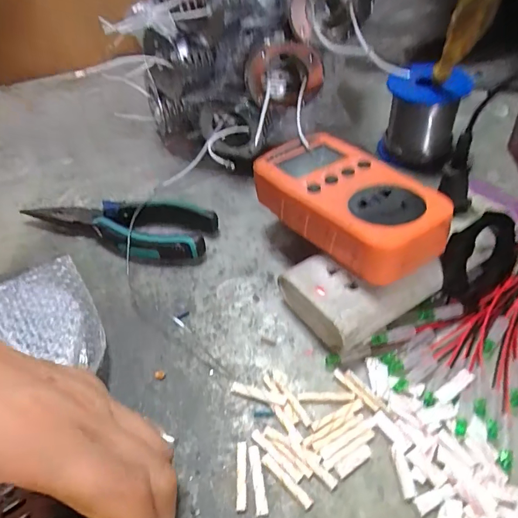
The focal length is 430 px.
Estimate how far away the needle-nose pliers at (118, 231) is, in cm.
32.6
